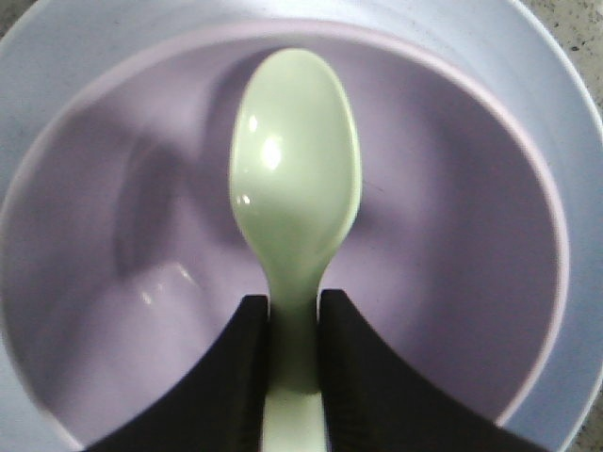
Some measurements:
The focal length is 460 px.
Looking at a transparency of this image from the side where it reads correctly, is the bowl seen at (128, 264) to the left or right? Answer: left
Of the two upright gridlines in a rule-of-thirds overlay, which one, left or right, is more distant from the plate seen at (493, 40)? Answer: left
